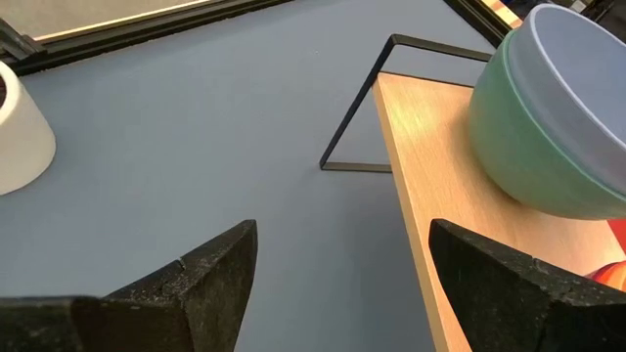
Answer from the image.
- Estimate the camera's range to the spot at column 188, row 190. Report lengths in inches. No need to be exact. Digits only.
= 13
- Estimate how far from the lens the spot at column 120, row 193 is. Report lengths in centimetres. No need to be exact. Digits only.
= 30
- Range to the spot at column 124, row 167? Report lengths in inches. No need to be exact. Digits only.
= 12
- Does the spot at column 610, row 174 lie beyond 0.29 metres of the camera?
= no
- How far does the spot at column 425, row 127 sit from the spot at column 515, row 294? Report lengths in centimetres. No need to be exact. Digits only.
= 20
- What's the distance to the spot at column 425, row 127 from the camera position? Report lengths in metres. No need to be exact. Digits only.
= 0.25
